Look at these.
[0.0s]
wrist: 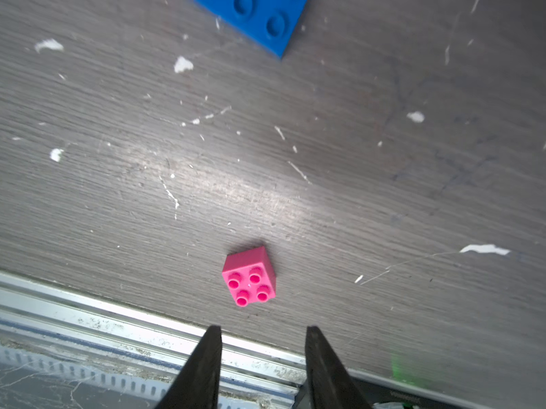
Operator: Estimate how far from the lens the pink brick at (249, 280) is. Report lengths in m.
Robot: 0.160 meters.
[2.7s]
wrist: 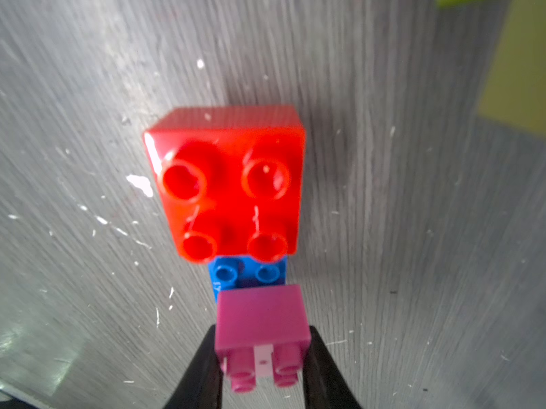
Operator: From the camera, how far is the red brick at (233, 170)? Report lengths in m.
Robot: 0.059 meters.
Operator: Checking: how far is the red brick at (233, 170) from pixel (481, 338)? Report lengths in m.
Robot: 0.201 meters.
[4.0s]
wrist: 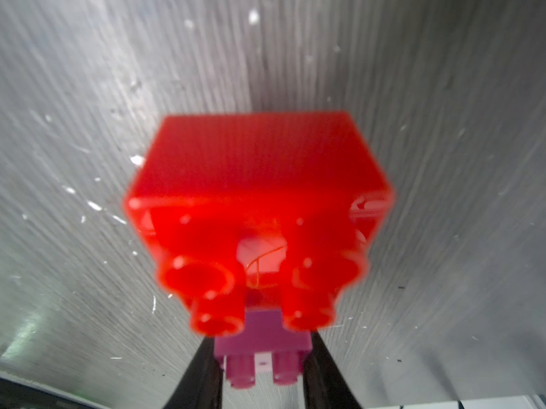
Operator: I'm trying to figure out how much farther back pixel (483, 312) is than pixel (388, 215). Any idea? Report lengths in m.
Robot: 0.062 meters.
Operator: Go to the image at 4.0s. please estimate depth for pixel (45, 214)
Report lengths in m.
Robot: 0.082 meters.
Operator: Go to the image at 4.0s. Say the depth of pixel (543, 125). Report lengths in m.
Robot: 0.070 meters.
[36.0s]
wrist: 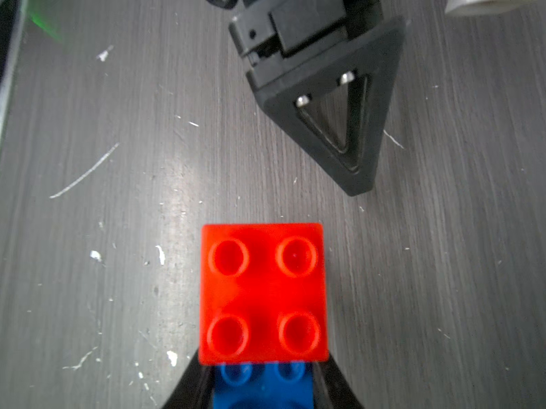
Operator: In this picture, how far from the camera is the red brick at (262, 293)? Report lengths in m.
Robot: 0.066 meters.
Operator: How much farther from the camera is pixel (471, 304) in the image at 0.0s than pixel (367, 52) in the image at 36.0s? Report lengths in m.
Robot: 0.093 meters.
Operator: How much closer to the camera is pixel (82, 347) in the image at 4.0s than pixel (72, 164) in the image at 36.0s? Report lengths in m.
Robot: 0.058 meters.
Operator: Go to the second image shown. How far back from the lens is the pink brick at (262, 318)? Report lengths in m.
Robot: 0.080 meters.
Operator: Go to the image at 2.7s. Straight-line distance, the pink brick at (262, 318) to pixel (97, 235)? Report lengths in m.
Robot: 0.086 meters.
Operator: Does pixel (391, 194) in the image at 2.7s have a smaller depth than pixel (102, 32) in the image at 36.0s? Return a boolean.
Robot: True
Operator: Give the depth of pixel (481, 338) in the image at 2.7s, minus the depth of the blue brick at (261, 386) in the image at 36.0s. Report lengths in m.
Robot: 0.084 meters.
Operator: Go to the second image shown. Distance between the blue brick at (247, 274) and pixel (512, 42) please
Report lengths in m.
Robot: 0.110 meters.
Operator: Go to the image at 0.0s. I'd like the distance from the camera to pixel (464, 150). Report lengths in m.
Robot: 0.141 meters.
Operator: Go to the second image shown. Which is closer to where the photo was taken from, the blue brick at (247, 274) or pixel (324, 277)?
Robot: The blue brick at (247, 274).
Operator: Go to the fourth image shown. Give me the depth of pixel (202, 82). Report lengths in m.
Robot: 0.219 meters.
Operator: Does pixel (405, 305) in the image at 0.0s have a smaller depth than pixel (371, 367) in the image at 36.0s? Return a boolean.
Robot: False
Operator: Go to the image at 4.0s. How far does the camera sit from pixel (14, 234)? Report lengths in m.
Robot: 0.088 meters.
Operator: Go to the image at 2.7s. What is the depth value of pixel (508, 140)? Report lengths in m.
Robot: 0.085 meters.
